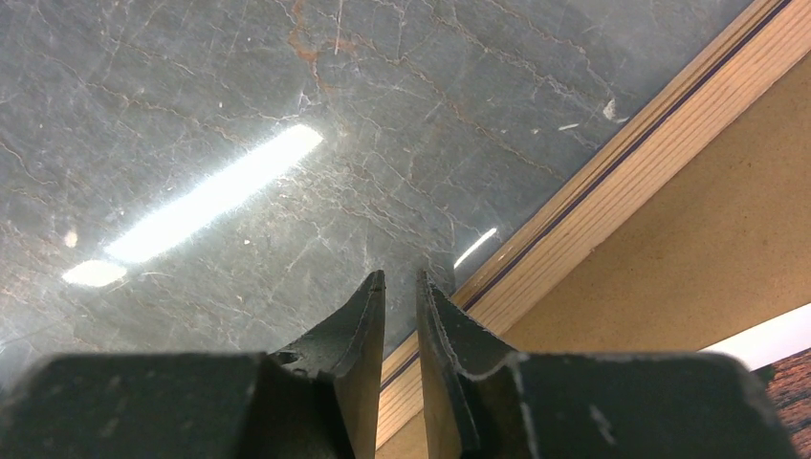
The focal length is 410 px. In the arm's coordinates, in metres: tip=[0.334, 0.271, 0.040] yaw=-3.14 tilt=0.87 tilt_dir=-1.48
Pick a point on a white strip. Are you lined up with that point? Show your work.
White strip: pixel (776, 338)
Going straight down, the gripper lands at: (407, 269)
Gap right in the image ≈ 0.144 m
Gap up in the image ≈ -0.024 m
Image right, in the arm's axes = (cos(yaw), sin(yaw)) = (cos(-3.14), sin(-3.14)) = (-1.000, -0.002)
Image up, in the arm's axes = (-sin(yaw), cos(yaw)) = (0.002, -1.000)
Move = gap right × image right + gap up × image up = 0.144 × (-1.000, -0.002) + (-0.024) × (0.002, -1.000) = (-0.144, 0.024) m
Target = tip + move = (0.334, 0.271) + (-0.144, 0.024) = (0.190, 0.295) m
Length of the move = √((-0.144)² + 0.024²) = 0.146 m
Lined up (within 0.02 m)? 0.146 ≥ 0.02, so no
